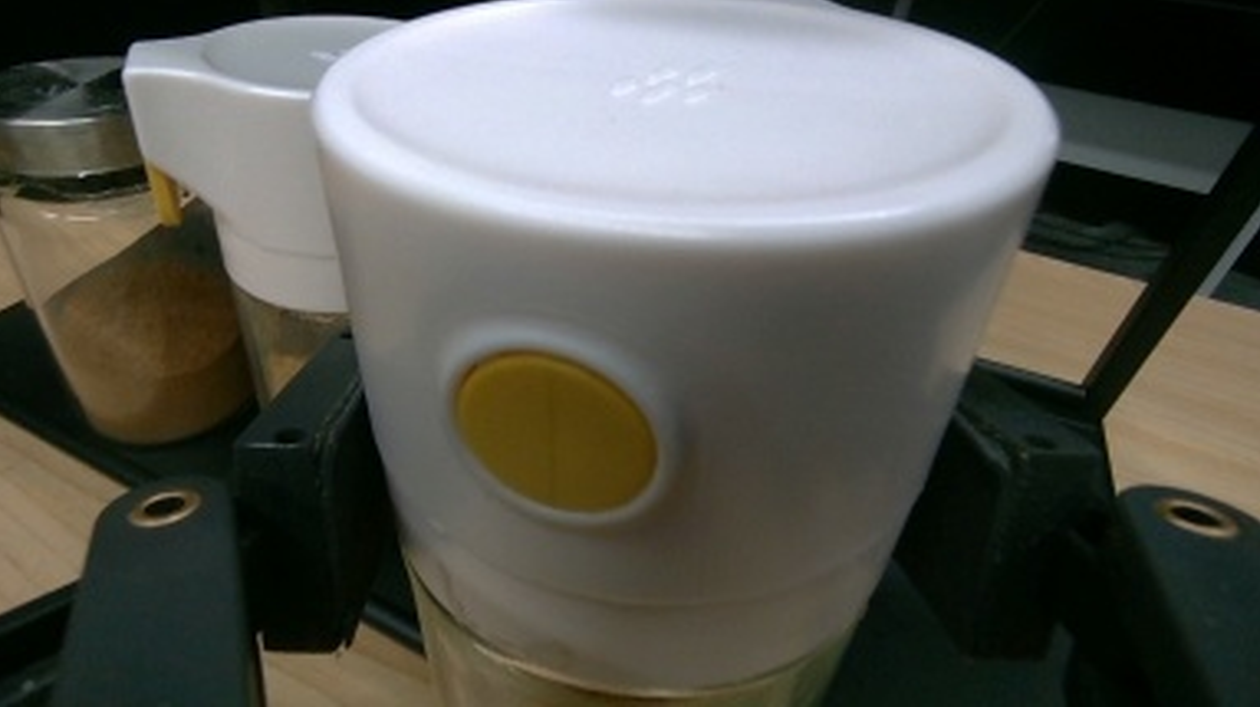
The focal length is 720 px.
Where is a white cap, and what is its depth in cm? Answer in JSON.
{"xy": [218, 87], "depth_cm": 12.7}
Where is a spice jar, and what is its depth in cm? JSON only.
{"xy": [126, 291], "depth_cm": 19.3}
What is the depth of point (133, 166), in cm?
17.7
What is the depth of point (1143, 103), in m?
1.499
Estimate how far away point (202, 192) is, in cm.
14.1
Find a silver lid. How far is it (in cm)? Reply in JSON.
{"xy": [44, 113], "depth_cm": 17.0}
